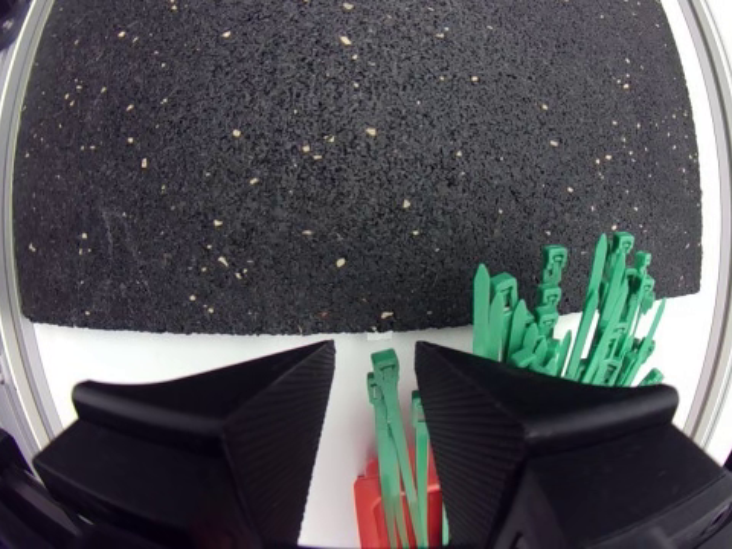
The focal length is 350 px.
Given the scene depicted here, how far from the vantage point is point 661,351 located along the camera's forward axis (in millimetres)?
236

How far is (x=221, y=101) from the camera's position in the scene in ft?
0.538

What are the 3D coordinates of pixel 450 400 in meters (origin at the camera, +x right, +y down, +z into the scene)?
(0.019, 0.029, 0.075)

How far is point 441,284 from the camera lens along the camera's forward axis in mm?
190

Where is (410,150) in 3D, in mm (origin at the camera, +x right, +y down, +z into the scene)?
(24, -67, 178)

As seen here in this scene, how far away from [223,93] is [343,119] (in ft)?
0.234

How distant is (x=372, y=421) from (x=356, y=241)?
11.8 cm

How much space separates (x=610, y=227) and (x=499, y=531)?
0.224 meters

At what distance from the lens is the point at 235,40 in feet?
0.518

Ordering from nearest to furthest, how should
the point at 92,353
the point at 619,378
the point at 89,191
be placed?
the point at 619,378 → the point at 89,191 → the point at 92,353

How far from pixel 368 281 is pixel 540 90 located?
16.3cm

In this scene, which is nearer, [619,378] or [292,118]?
[619,378]

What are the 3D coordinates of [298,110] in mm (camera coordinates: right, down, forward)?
(-37, -87, 169)

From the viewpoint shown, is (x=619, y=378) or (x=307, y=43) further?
(x=307, y=43)

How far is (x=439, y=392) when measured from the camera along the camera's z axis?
3.32 inches

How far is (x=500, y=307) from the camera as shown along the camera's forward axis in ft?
0.333

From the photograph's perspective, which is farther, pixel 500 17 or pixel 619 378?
pixel 500 17

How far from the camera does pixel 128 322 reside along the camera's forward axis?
0.177m

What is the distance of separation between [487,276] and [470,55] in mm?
155

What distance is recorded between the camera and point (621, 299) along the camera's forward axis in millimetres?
105

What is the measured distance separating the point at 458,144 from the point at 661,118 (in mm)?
204

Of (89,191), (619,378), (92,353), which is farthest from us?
(92,353)

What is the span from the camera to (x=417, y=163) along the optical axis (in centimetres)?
17.9
